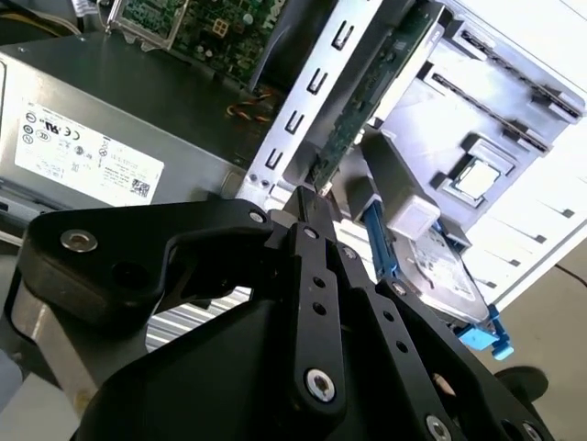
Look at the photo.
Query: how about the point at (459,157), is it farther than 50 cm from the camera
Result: No.
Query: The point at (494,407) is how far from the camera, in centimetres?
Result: 8.0
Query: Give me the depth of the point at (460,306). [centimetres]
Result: 28.4
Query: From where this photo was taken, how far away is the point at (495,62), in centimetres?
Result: 31.2
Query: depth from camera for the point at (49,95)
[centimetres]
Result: 18.8
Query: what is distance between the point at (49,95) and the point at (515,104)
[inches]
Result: 14.4
